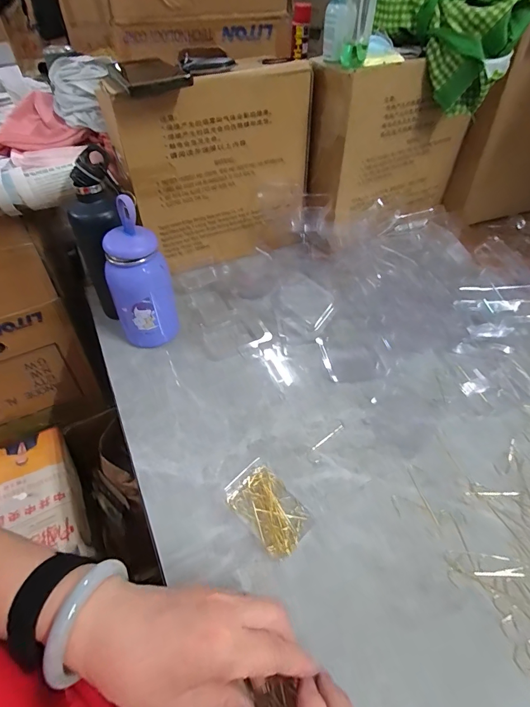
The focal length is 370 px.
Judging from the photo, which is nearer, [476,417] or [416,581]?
[416,581]

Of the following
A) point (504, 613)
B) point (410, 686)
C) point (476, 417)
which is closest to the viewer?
point (410, 686)

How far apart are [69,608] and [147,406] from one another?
0.738ft

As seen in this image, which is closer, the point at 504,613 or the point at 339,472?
the point at 504,613

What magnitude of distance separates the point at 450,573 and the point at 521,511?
95mm

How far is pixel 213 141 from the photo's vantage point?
50.5 cm

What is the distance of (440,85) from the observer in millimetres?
518

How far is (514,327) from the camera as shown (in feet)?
1.61

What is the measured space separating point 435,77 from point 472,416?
465 millimetres

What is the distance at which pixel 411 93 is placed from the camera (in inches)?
20.62

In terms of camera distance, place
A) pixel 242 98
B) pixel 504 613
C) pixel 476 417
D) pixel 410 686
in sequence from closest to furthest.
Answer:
pixel 410 686
pixel 504 613
pixel 476 417
pixel 242 98

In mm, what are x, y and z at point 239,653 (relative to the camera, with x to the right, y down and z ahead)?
(-16, 173, 229)

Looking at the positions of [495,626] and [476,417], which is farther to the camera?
[476,417]

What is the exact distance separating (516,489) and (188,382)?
0.35 m

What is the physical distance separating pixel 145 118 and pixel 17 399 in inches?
21.88

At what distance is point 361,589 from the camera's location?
0.31m

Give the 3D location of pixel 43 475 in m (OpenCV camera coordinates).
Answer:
(-0.398, 0.216, 0.657)

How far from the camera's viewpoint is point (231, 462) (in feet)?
1.27

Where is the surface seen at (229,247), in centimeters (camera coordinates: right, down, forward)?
(-6.4, -18.6, 63.1)

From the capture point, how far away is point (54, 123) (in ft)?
1.86

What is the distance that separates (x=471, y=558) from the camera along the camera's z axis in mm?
334

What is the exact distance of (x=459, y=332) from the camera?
1.656 feet

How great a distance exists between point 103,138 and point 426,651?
732mm
